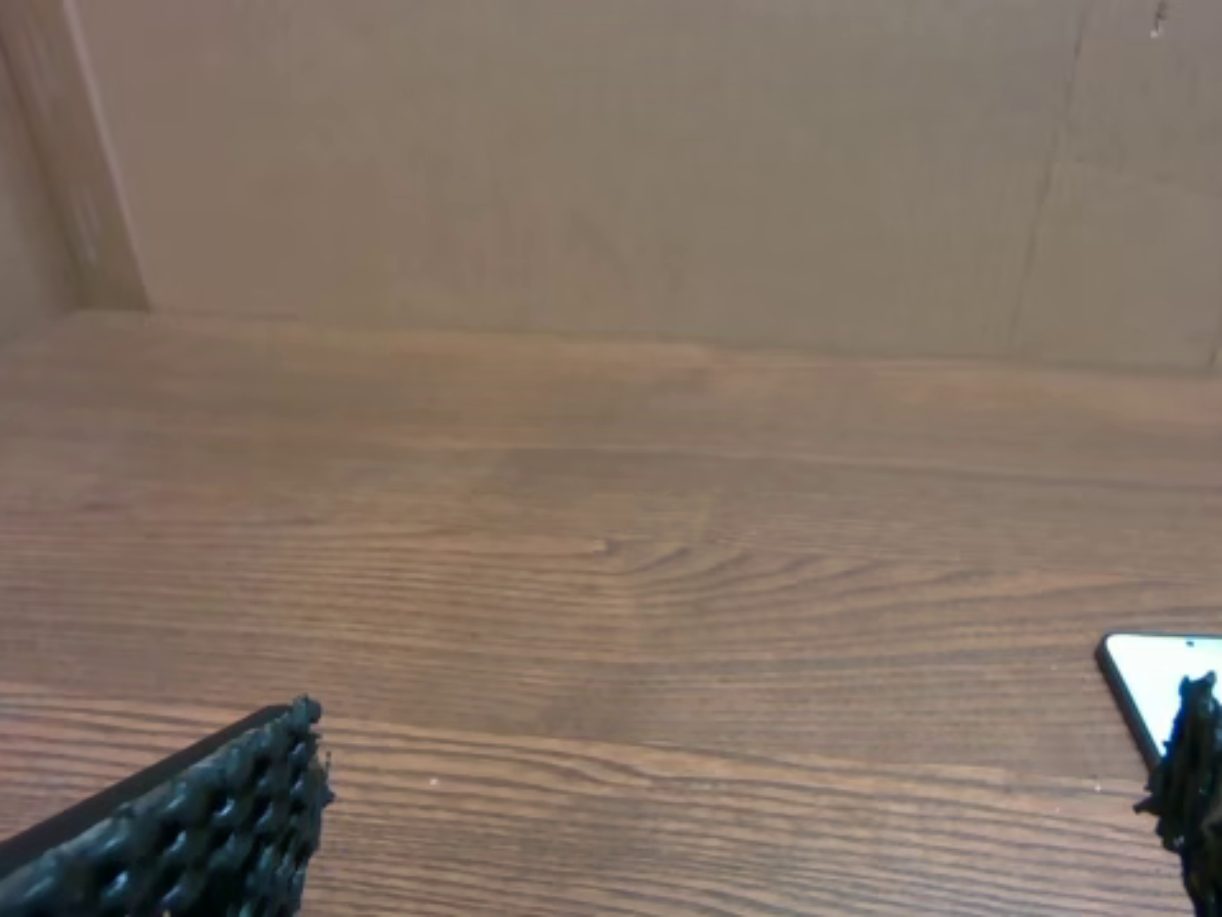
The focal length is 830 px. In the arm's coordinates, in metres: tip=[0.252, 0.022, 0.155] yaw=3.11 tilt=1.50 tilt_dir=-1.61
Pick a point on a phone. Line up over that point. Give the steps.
Phone: pixel (1149, 661)
Spot straight below the gripper: below the image
Error right in the image ≈ 0.183 m
Error up in the image ≈ 0.183 m
Image right, in the arm's axes = (cos(yaw), sin(yaw)) = (cos(3.11), sin(3.11)) = (-1.000, 0.032)
Image up, in the arm's axes = (-sin(yaw), cos(yaw)) = (-0.032, -1.000)
Move = error right × image right + error up × image up = 0.183 × (-1.000, 0.032) + 0.183 × (-0.032, -1.000) = (-0.189, -0.177) m
Goal = tip + move = (0.252, 0.022) + (-0.189, -0.177) = (0.063, -0.155) m
Length of the move = √((-0.189)² + (-0.177)²) = 0.259 m
Lined up before moving (within 0.02 m)? 0.259 ≥ 0.02, so no
